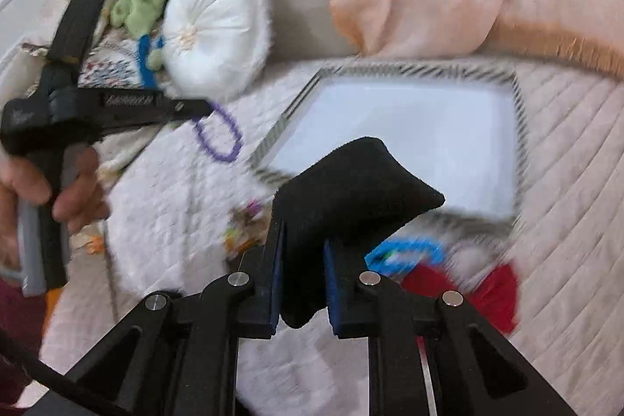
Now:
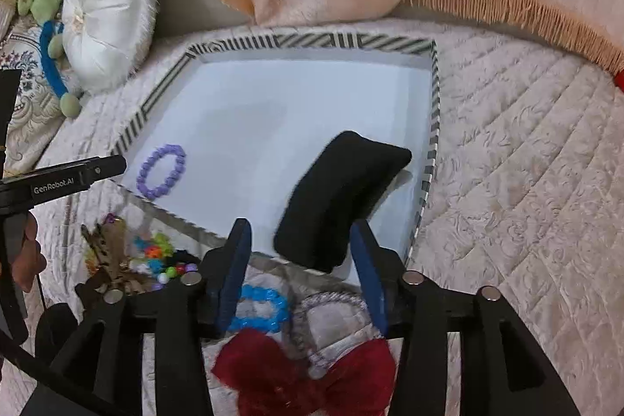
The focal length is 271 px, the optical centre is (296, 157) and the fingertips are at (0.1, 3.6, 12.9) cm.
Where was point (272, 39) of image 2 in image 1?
[393, 69]
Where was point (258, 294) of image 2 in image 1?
[419, 245]
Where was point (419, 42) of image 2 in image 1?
[505, 73]
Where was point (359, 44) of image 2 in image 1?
[462, 75]
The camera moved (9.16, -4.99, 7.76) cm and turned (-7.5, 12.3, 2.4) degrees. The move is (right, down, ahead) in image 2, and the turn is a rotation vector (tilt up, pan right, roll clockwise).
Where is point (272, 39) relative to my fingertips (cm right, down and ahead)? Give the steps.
Same point in image 1: (393, 69)
Lens distortion: too large to triangulate
Estimated depth ≈ 30.4 cm
Right of the camera ≈ -2.9 cm
Down from the camera ≈ -14.3 cm
From the fingertips = (right, down, depth) − fingertips = (-2.9, -14.3, 30.4) − (0.1, 3.6, 12.9) = (-3.0, -17.9, 17.5) cm
Between the fingers? no
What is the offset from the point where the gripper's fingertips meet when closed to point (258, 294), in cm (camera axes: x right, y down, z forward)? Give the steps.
Same point in image 1: (419, 245)
Lens distortion: too large to triangulate
Estimated depth ≈ 17.0 cm
Right of the camera ≈ -2.6 cm
Down from the camera ≈ 9.5 cm
From the fingertips = (right, down, depth) − fingertips = (-2.6, 9.5, 17.0) − (0.1, 3.6, 12.9) = (-2.7, 5.9, 4.1) cm
Between the fingers? no
